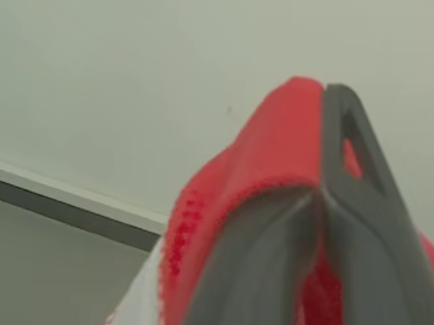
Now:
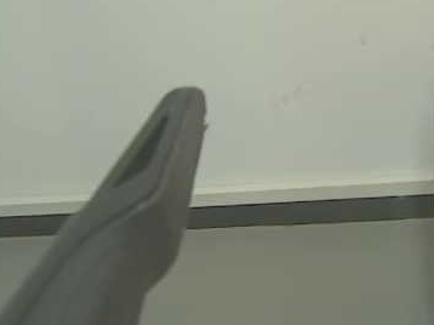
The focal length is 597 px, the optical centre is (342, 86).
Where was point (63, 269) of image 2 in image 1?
on the gripper
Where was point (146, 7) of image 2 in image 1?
[197, 40]
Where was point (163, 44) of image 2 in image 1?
[202, 80]
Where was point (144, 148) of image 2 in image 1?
on the gripper
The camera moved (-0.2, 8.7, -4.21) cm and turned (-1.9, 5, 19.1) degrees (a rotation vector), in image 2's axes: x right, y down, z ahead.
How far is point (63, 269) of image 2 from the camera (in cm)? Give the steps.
In image 1: it moves with the camera, so can't triangulate
Estimated depth ≈ 7.3 cm
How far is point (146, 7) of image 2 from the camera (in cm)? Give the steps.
In image 1: (197, 40)
Lens distortion: small
With the camera's turn undone = (197, 40) rotated by (1.9, -5, -19.1) degrees = (130, 79)
Disparity in y = 79 - 7 = 72 px
Pixels from centre = 79 - 86 = -7 px
Depth = (focal length · move down - pixels from centre · move ahead) / disparity = (597 · 8.7 - (-7) · (-4.21)) / 72 = (5193.9 - 29.47) / 72 = 5164.43 / 72 = 71.7 cm
